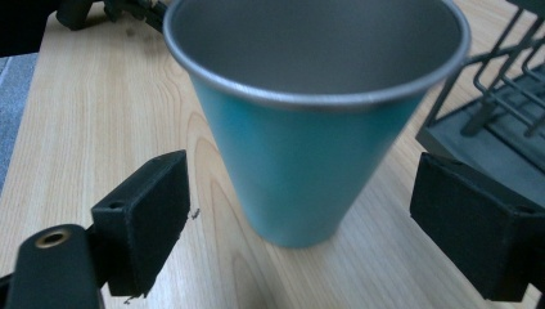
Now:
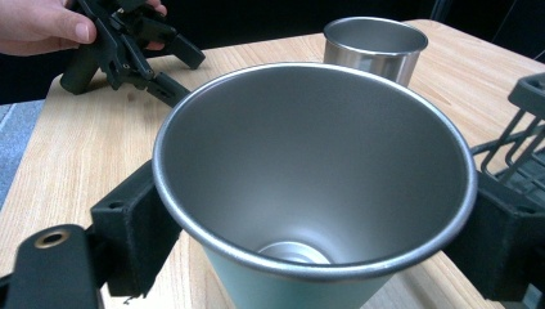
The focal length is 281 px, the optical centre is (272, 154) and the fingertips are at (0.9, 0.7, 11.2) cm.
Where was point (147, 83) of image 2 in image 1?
[145, 12]
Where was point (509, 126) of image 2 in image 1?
[501, 36]
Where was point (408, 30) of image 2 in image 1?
out of view
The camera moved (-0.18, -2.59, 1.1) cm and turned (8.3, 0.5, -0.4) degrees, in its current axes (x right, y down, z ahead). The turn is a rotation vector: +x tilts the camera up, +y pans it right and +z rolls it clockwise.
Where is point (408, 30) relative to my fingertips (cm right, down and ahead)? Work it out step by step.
Same point in image 1: out of view, so can't triangulate
Estimated depth ≈ 22.9 cm
Right of the camera ≈ 11.2 cm
Down from the camera ≈ -10.2 cm
From the fingertips = (right, down, depth) − fingertips = (11.2, -10.2, 22.9) − (0.9, 0.7, 11.2) = (10.3, -10.9, 11.7) cm
Between the fingers? no
